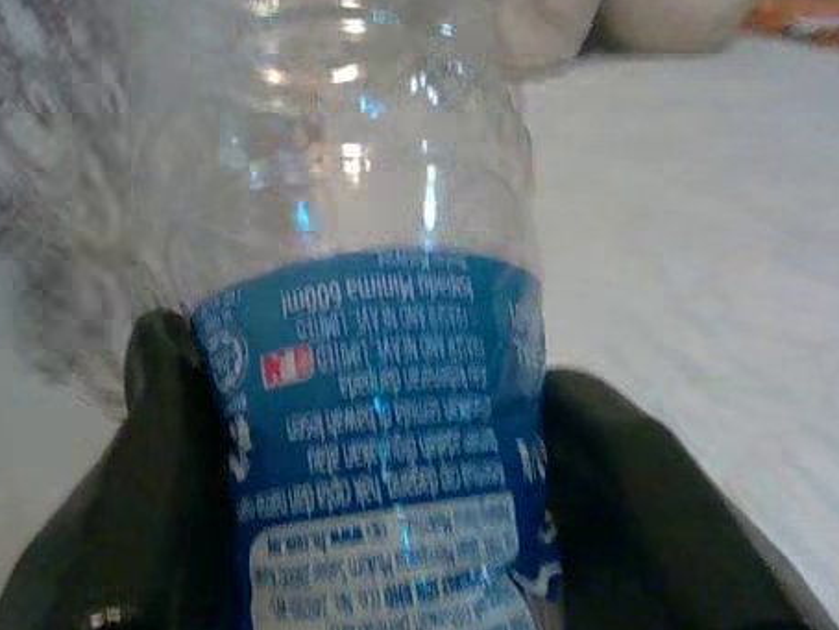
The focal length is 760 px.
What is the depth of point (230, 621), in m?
0.08
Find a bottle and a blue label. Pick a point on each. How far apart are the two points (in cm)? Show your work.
Bottle: at (331, 185), depth ≈ 8.7 cm
Blue label: at (376, 374), depth ≈ 7.5 cm
Difference across the image ≈ 2.1 cm
Depth difference = 8.7 - 7.5 = 1.2 cm
Straight-line distance = √(difference across the image² + depth difference²) = √(2.1² + 1.2²) = 2.4 cm
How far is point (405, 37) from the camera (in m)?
0.10
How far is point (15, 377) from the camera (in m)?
0.18
